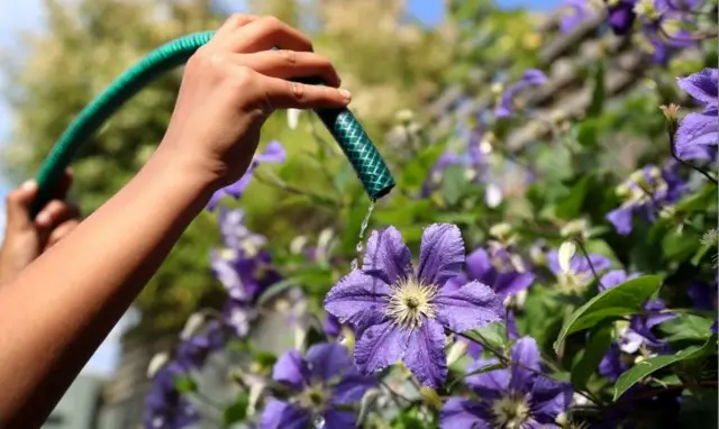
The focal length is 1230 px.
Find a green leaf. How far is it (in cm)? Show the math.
Pixel: (610, 306)
Edge pixels: (554, 344), (660, 279)
Size in pixels = √((660 - 554)² + (344 - 279)²) = 124 px
Real size ≈ 9.1 cm
Distance = focal length · real size / size in pixels = 1230 · 9.1 / 124 = 90.3 cm
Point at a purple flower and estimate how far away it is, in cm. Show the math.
Pixel: (410, 302)
Edge pixels: (356, 343), (462, 264)
Size in pixels = √((462 - 356)² + (343 - 264)²) = 132 px
Real size ≈ 9.2 cm
Distance = focal length · real size / size in pixels = 1230 · 9.2 / 132 = 85.7 cm
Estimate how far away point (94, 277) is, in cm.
79.3
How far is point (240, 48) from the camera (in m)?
0.901
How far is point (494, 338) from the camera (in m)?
0.923
